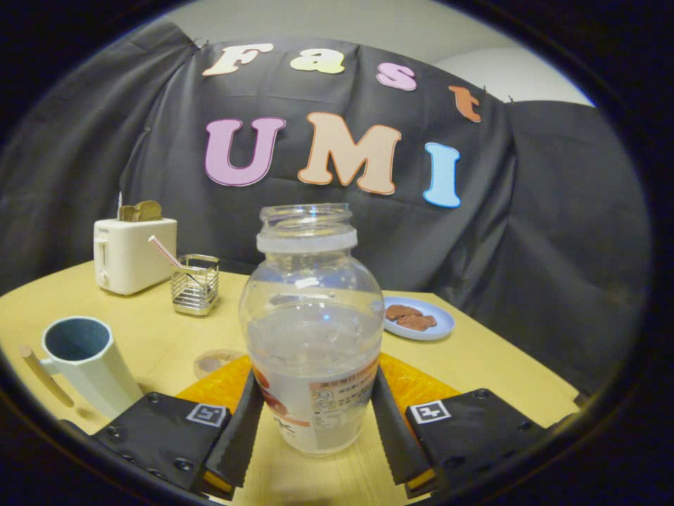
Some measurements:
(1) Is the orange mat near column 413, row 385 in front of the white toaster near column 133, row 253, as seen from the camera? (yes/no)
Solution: yes
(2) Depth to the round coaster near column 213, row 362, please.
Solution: 22.3 centimeters
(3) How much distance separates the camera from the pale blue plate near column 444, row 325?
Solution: 43.0 centimeters
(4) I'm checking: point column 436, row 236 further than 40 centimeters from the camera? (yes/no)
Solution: yes
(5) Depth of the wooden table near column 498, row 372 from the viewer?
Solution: 26.6 centimeters
